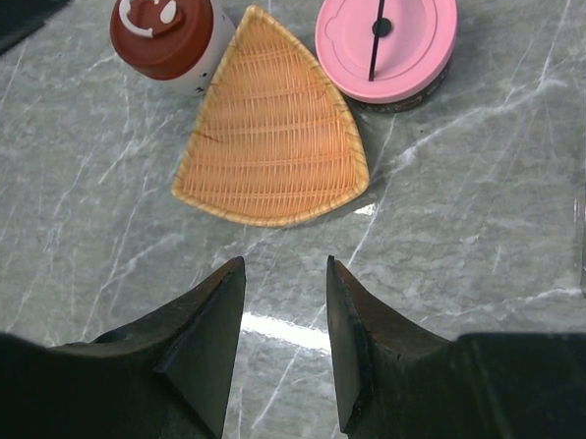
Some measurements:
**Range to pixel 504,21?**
~36.8 centimetres

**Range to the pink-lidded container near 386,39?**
~33.4 centimetres

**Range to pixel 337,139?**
~40.2 centimetres

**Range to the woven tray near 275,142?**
~44.6 centimetres

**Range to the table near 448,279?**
~37.5 centimetres

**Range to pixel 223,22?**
~42.2 centimetres

